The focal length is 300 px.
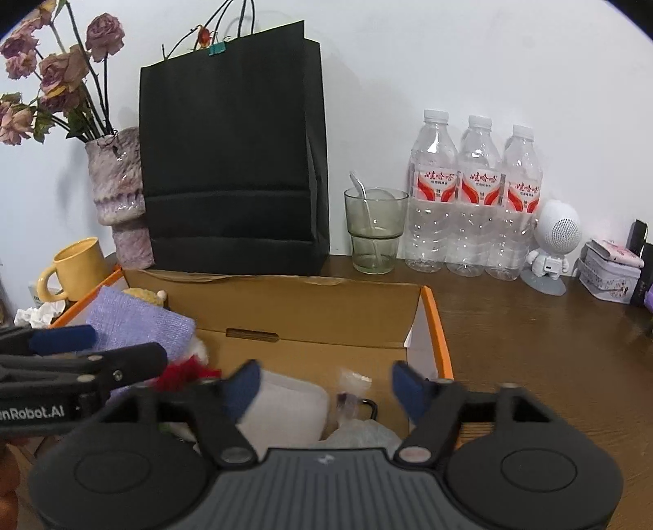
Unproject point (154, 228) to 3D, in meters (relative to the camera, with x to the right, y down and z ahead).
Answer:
(-0.256, -0.096, 0.388)

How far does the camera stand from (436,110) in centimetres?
34.5

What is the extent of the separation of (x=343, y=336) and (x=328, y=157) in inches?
10.66

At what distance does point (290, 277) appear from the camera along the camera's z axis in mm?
262

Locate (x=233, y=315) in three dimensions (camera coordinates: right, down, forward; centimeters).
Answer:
(-9.5, 2.2, 29.5)

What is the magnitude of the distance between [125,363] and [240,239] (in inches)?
11.07

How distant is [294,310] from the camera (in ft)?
0.913

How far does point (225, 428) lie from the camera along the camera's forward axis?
0.065 m

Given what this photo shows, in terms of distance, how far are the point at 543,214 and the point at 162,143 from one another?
0.536m

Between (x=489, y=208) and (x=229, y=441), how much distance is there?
1.327 feet

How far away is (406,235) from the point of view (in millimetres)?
406

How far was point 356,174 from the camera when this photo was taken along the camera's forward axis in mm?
420

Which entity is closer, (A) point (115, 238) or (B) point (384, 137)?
(B) point (384, 137)

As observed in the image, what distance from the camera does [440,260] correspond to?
0.418 m

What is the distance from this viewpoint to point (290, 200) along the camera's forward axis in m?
0.335

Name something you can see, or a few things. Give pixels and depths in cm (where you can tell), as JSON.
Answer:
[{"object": "clear sachet", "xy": [351, 391]}, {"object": "white lidded tub", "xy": [286, 408]}, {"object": "brown table", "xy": [551, 347], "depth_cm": 27.0}, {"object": "black paper bag", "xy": [233, 163], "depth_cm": 32.8}, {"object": "glass", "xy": [376, 232]}]

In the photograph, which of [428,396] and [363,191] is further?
[363,191]

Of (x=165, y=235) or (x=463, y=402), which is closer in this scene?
(x=463, y=402)
